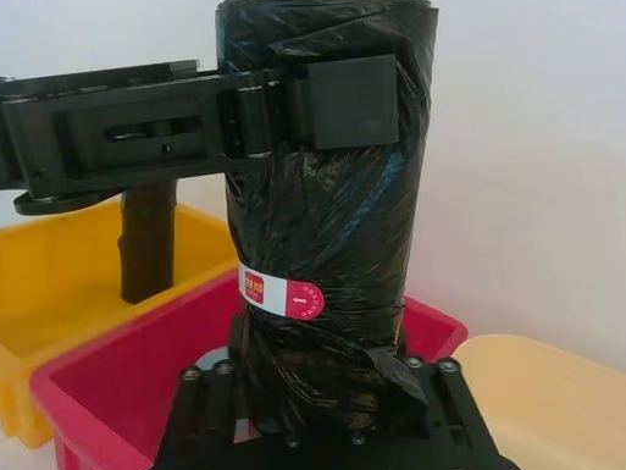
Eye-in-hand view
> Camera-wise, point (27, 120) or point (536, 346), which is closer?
Comparing point (27, 120) and point (536, 346), the smaller distance from the camera belongs to point (27, 120).
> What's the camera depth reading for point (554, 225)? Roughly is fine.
Relative to the camera, point (554, 225) sits at a depth of 372 millimeters.
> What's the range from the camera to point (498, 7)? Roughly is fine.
By my estimate, point (498, 7) is 355 millimeters from the camera.
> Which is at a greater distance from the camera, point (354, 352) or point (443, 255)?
When point (354, 352) and point (443, 255) are compared by camera distance, the farther is point (443, 255).
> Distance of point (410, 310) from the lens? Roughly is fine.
From where the picture was taken, point (410, 310) is about 380 millimeters away.
